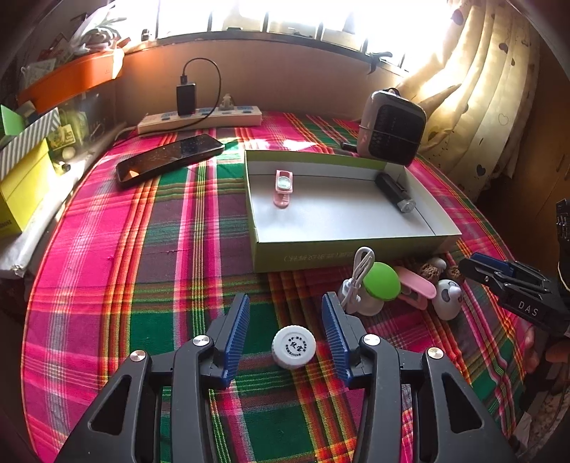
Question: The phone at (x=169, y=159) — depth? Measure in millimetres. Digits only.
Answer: 254

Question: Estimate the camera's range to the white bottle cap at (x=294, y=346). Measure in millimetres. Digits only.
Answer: 121

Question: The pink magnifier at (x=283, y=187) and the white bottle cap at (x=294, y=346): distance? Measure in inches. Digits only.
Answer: 5.9

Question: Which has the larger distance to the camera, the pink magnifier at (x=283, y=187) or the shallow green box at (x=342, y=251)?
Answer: pink magnifier

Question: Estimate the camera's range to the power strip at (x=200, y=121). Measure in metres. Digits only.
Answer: 0.351

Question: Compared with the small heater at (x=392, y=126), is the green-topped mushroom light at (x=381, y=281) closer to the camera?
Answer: yes

